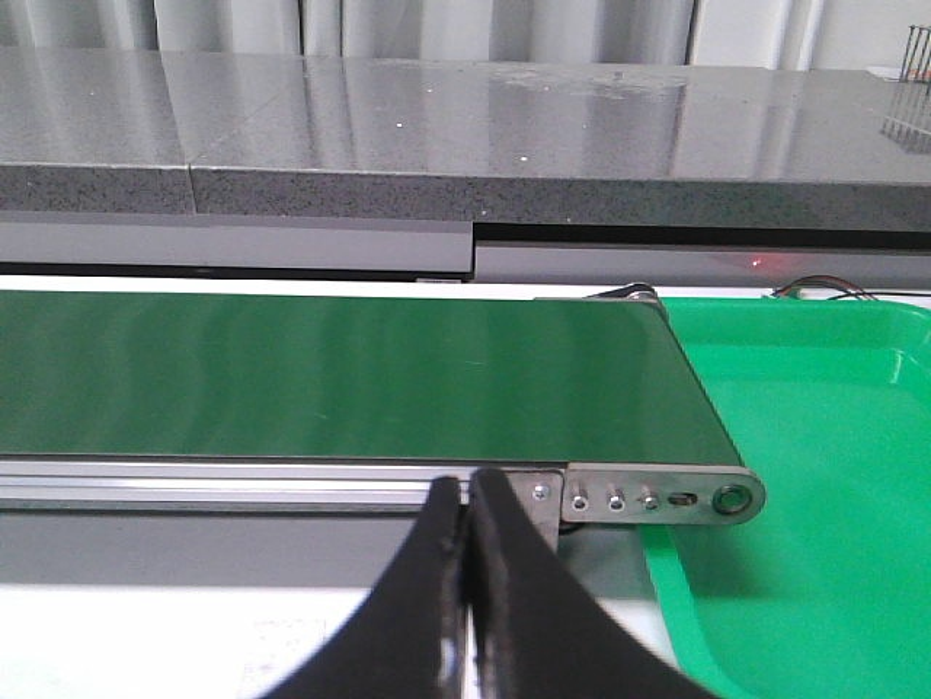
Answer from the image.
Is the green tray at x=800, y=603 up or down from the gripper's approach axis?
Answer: Shift down.
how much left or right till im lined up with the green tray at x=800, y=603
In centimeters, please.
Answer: About 14.4 centimeters right.
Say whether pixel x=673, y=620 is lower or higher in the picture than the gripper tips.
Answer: In the picture, pixel x=673, y=620 appears lower than the gripper tips.
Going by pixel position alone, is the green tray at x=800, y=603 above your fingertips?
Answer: No.
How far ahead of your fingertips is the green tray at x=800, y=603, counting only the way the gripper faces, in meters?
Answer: That'd be 0.157 meters.
